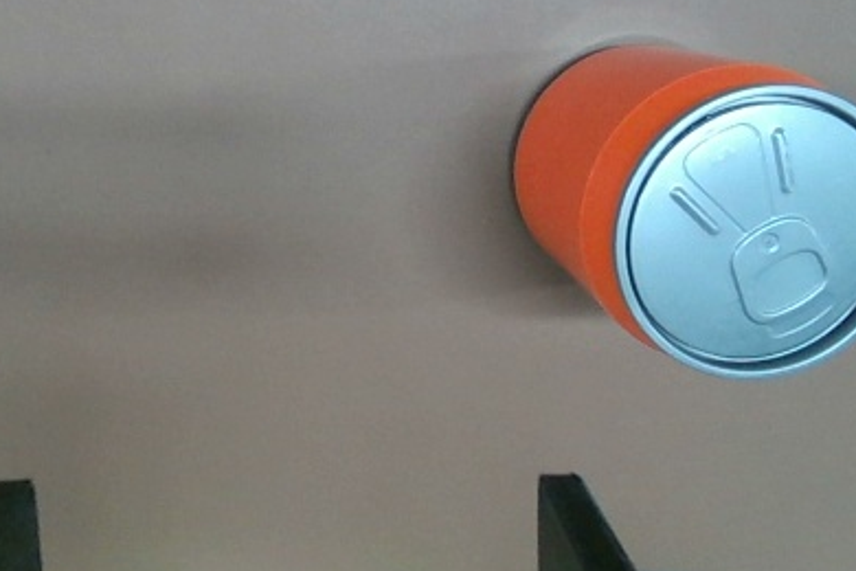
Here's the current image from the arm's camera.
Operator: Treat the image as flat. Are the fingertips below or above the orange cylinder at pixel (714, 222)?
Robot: The fingertips appear below the orange cylinder at pixel (714, 222) in the image.
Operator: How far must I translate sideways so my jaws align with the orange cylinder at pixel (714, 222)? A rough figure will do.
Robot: For the orange cylinder at pixel (714, 222): 21 centimeters right.
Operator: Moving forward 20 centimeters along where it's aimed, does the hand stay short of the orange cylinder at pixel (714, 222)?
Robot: Yes.
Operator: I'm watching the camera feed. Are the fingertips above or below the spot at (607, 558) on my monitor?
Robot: In the shot, the fingertips are above the spot at (607, 558).
